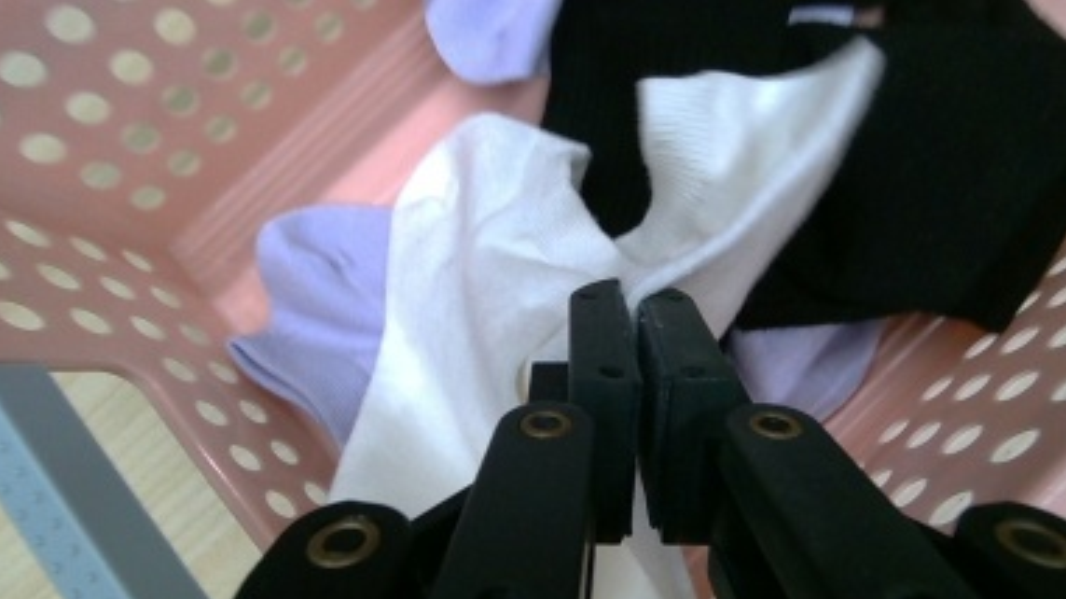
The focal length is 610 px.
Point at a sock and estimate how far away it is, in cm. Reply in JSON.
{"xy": [306, 356], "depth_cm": 18.0}
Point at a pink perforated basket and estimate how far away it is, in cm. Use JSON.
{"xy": [194, 116], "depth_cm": 17.3}
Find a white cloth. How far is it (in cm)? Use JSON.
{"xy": [499, 244], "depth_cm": 15.7}
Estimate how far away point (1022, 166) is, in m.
0.148
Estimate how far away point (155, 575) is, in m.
0.108
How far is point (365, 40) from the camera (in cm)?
19.4
